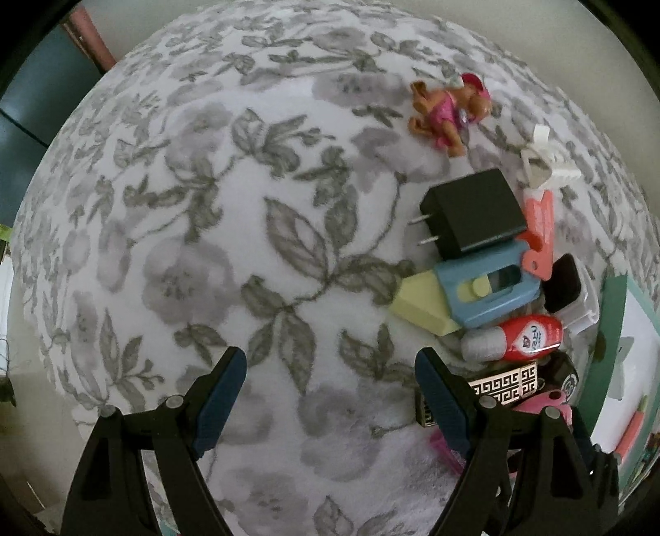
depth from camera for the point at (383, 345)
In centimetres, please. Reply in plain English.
The point at (383, 345) lies at roughly 13.4 centimeters from the camera.
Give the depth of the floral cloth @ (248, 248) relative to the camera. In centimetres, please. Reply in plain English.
The floral cloth @ (248, 248) has a depth from the camera of 15.1 centimeters.
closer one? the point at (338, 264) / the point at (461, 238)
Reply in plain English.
Between the point at (338, 264) and the point at (461, 238), the one that comes first in depth is the point at (461, 238).
